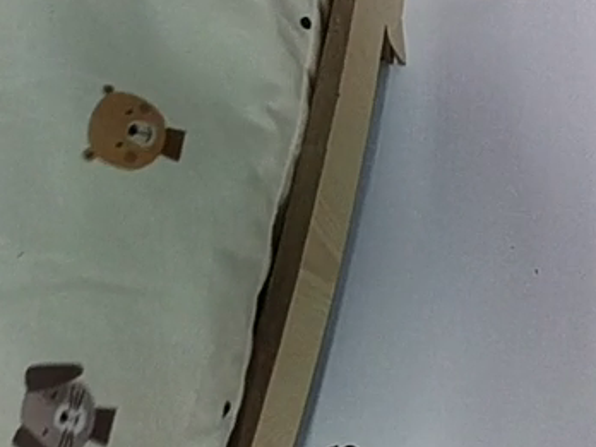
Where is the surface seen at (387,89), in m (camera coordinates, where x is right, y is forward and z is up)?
(0.052, 0.328, 0.075)

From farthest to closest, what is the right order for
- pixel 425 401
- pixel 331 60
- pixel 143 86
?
1. pixel 425 401
2. pixel 331 60
3. pixel 143 86

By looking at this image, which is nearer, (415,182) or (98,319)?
(98,319)

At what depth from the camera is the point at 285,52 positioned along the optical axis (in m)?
0.202

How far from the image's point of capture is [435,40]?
328mm

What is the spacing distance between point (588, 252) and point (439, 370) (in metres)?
0.096

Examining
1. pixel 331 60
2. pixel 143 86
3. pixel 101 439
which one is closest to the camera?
pixel 101 439

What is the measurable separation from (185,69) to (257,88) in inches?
1.00

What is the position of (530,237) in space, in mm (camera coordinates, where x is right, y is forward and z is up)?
(120, 289, -8)

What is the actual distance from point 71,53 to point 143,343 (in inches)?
3.83

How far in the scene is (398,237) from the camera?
307 mm

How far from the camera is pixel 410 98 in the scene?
32.3 cm

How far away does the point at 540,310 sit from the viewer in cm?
27.9

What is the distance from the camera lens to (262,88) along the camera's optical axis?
0.197 metres

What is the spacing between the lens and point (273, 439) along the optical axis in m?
0.213

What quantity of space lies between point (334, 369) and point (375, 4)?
0.179m

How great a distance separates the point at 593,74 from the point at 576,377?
16.2cm

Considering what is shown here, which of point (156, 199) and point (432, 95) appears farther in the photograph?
point (432, 95)

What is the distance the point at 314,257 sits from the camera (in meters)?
0.217

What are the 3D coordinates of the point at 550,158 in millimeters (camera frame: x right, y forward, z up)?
(136, 295, 32)

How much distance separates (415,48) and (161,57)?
0.620ft

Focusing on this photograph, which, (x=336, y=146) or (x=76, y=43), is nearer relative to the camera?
(x=76, y=43)

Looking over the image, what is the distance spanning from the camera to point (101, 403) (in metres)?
0.160
